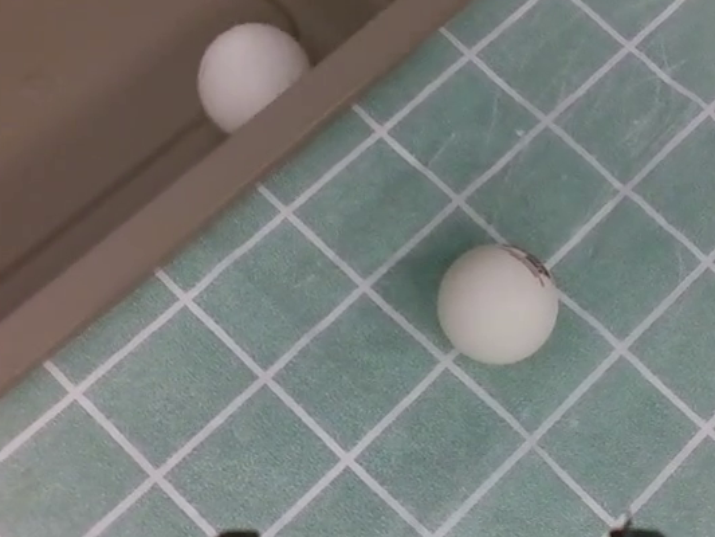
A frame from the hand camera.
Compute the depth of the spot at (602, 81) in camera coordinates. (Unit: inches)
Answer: 17.9 inches
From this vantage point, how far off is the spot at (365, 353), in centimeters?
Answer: 40.6 centimeters
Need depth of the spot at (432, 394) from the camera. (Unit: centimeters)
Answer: 40.1 centimeters
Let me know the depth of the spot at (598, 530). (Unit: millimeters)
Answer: 385 millimeters
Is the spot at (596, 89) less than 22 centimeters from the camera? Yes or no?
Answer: No
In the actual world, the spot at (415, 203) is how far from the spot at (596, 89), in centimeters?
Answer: 8.5 centimeters
